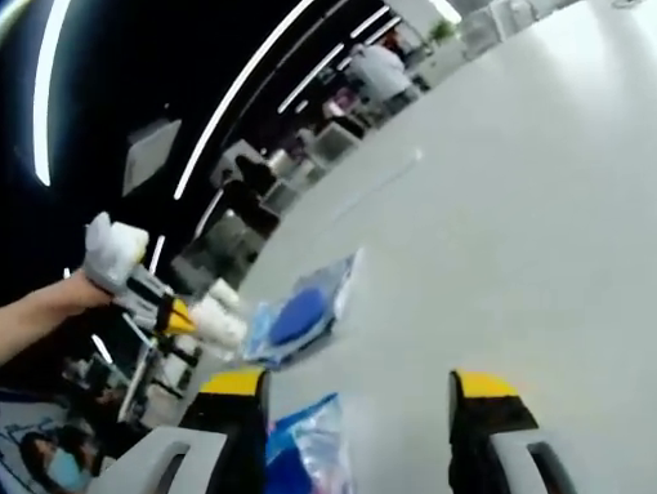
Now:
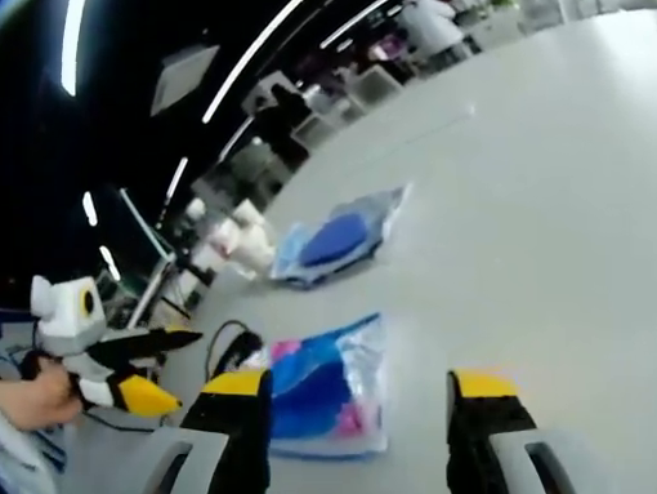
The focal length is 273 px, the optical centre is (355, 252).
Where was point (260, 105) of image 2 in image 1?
[226, 178]
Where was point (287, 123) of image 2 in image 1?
[254, 193]
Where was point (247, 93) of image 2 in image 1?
[215, 165]
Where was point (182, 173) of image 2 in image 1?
[160, 252]
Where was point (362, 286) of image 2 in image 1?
[324, 363]
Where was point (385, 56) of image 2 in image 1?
[340, 111]
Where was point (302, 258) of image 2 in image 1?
[271, 337]
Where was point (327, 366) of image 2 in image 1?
[288, 452]
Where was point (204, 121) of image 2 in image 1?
[175, 198]
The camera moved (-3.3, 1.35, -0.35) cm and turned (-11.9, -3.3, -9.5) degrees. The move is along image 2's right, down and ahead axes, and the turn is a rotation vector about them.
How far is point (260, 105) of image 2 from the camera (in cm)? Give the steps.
Match in image 1: (226, 178)
Lens distortion: too large to triangulate
Depth ≈ 307.1 cm
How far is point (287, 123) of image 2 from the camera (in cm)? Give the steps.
Match in image 1: (254, 193)
Lens distortion: too large to triangulate
Depth ≈ 299.0 cm
